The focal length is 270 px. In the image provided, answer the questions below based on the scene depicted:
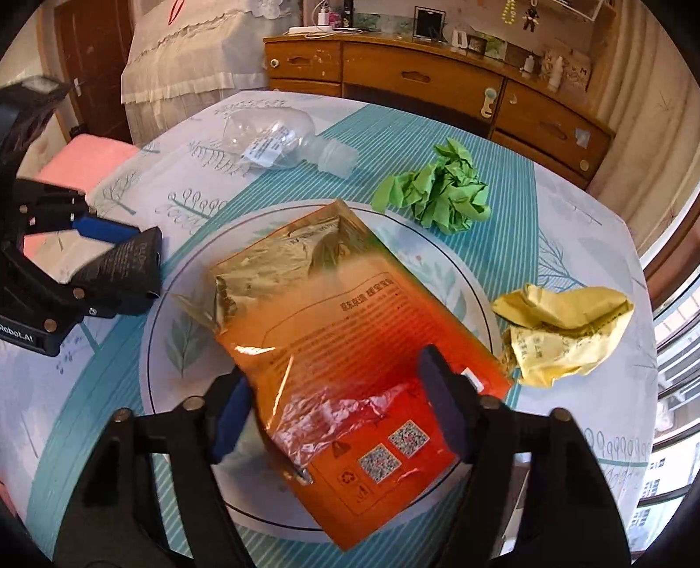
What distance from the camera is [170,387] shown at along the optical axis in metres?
0.11

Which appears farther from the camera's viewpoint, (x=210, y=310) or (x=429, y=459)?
(x=210, y=310)

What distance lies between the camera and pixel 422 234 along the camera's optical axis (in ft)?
0.56

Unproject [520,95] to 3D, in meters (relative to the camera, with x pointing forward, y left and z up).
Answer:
(0.458, -0.447, 0.482)

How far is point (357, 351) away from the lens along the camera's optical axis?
0.344ft

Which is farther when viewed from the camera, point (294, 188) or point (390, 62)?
point (390, 62)

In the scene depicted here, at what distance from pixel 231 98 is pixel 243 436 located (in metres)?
0.48

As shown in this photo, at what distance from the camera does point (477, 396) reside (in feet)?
0.25

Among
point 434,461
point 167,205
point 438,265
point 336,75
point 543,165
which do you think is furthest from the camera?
point 336,75

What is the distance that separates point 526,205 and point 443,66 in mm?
614

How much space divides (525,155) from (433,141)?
0.57 metres

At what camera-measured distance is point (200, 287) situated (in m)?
0.14

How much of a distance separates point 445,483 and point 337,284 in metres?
0.11

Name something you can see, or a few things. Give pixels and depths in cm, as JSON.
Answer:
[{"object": "tablecloth", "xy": [183, 350], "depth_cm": 12.2}, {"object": "packet", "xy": [126, 267], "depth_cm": 13.3}]

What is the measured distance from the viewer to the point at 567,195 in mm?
221

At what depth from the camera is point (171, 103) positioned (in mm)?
936

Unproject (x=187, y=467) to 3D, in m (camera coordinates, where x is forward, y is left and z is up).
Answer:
(0.044, 0.038, -0.044)

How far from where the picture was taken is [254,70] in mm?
795
